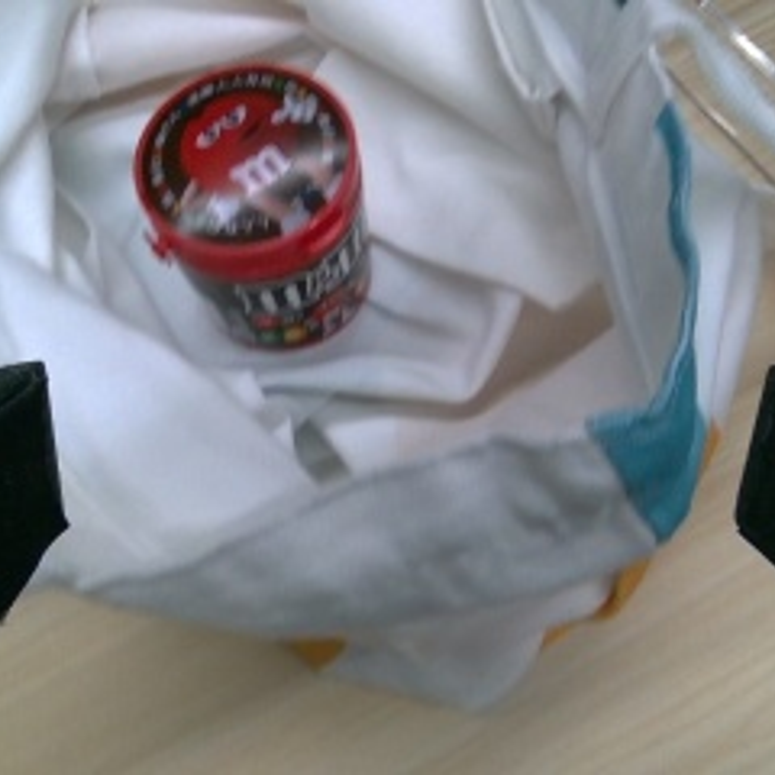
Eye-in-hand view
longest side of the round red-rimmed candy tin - 8.4 cm
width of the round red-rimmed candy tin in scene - 5.8 cm
